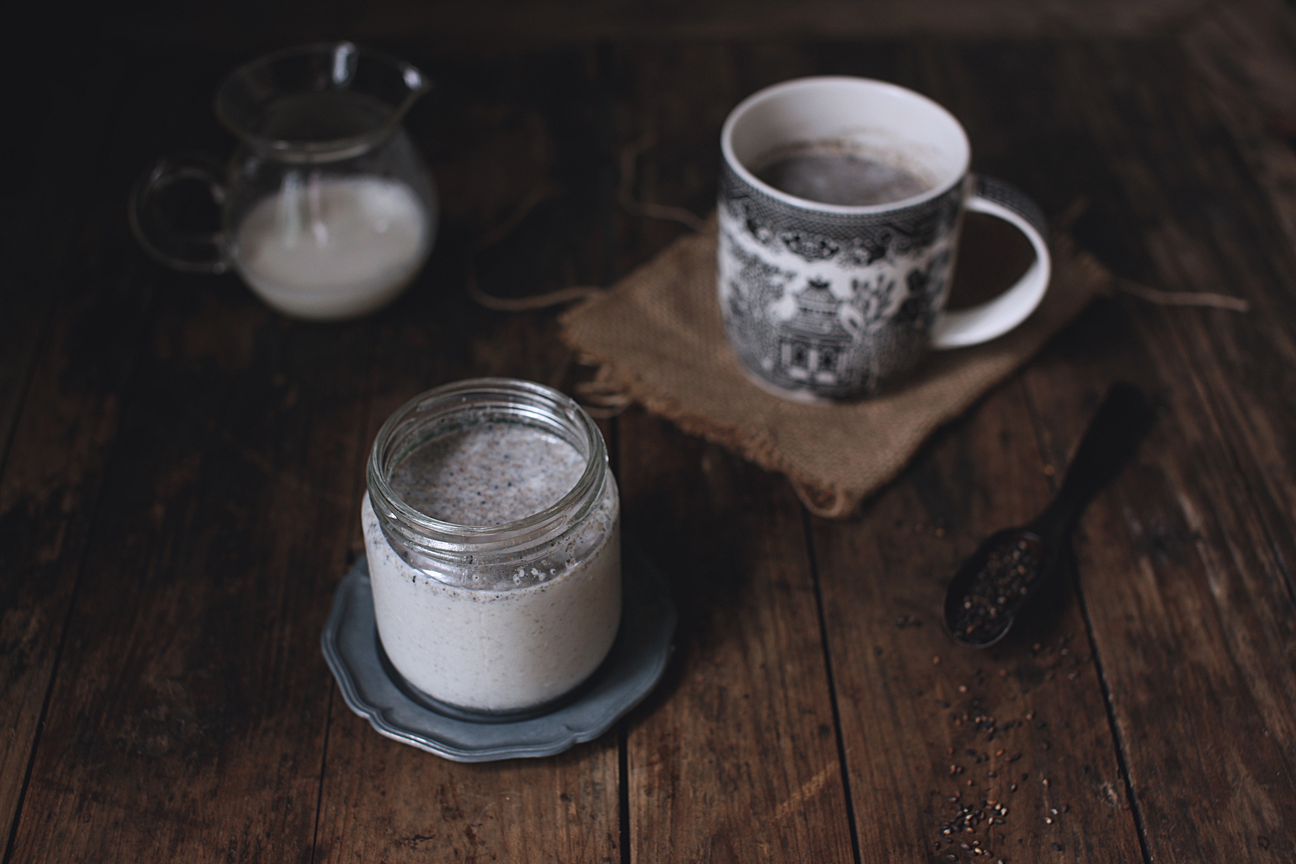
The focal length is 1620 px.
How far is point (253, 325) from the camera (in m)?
0.617
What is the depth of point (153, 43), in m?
0.744
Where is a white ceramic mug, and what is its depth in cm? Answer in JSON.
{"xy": [854, 255], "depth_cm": 53.0}
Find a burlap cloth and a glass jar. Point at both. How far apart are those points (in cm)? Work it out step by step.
Burlap cloth: at (771, 428), depth: about 57.7 cm
Glass jar: at (499, 568), depth: about 45.0 cm
Gap across the image: about 9.4 cm
Depth gap = 57.7 - 45.0 = 12.7 cm
Distance = sqrt(gap across the image^2 + depth gap^2) = sqrt(9.4^2 + 12.7^2) = 15.8 cm
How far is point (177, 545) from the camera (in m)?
0.538
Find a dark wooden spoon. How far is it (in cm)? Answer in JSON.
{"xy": [1043, 530], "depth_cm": 54.1}
